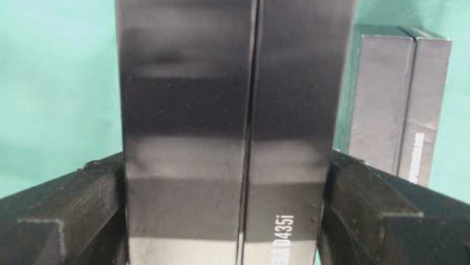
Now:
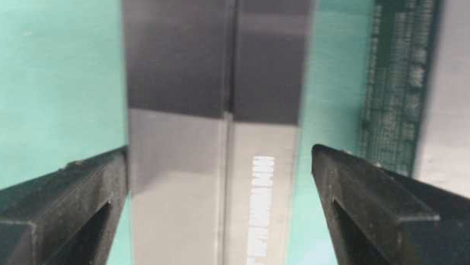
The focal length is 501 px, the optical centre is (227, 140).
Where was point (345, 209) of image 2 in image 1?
on the gripper
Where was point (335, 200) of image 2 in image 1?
on the gripper
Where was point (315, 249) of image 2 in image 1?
hidden
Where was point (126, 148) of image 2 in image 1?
on the gripper
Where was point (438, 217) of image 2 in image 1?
on the gripper
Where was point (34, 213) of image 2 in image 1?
on the gripper
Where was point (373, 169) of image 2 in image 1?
on the gripper
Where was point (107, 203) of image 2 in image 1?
on the gripper
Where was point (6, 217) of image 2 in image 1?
on the gripper
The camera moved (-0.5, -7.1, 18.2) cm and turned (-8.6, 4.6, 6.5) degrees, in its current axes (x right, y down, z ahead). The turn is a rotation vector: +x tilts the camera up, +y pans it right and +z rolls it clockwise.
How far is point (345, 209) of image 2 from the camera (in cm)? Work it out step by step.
Match in image 1: it moves with the camera, so can't triangulate
Estimated depth ≈ 12.8 cm
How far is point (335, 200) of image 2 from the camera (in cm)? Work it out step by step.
Match in image 1: it moves with the camera, so can't triangulate
Estimated depth ≈ 13.7 cm
